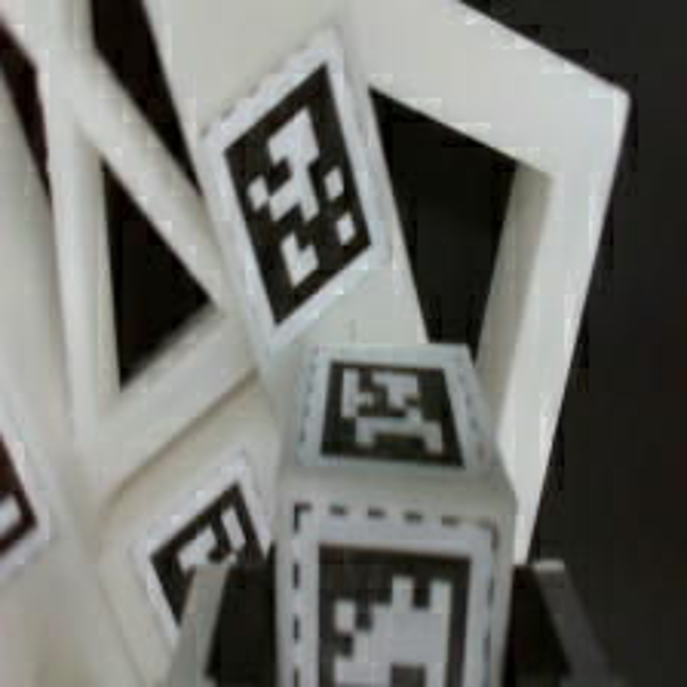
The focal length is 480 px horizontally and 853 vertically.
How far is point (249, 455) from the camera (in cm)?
9.5
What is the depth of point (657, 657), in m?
0.227
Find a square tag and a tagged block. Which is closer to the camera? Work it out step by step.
Square tag: pixel (302, 213), depth: about 8.7 cm
Tagged block: pixel (397, 504), depth: about 6.1 cm
Compare the depths: 6.1 < 8.7
Closer: tagged block
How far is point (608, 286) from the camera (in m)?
0.195
